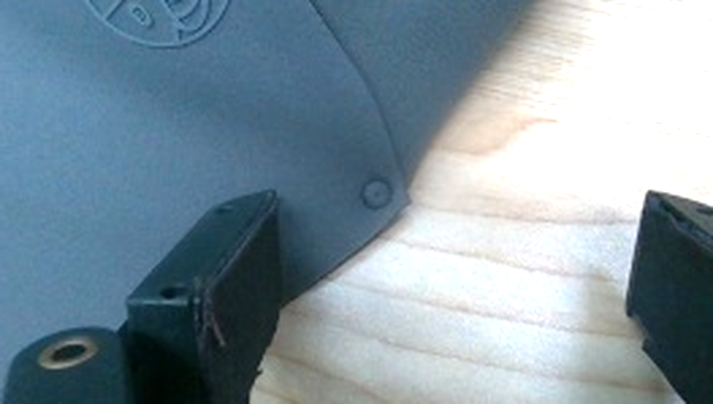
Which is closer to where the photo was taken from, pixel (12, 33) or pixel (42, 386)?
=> Pixel (42, 386)
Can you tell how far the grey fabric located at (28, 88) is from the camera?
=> Around 10.3 cm
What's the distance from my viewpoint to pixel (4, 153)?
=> Around 10.5 cm
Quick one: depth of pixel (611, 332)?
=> Around 10.8 cm
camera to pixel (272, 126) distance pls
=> Around 10.8 cm
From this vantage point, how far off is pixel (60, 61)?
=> Around 10.2 cm
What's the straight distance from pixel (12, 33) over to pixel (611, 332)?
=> Around 11.7 cm
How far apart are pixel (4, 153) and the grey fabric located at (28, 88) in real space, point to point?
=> Around 1.2 cm
